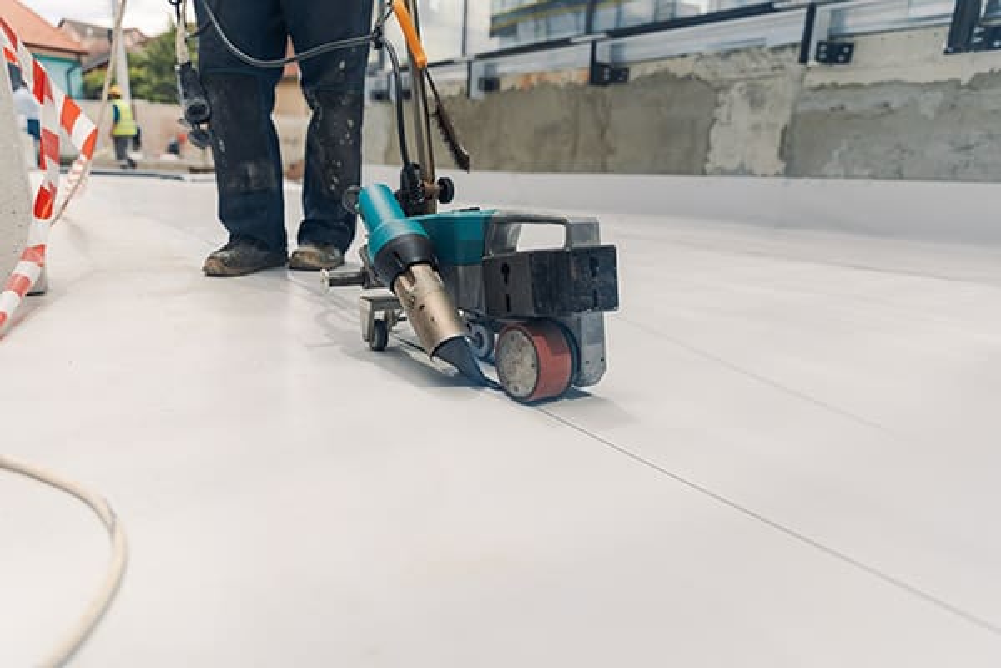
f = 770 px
Width of the leather work boot at (242,258) please. Give it in centimetres.
9.1 centimeters
Need the closer of the leather work boot at (242,258) and the machine handle at (514,226) to the camera.
the machine handle
Estimate the distance between the camera and the teal machine housing. Give it in centimetres.
110.1 centimeters
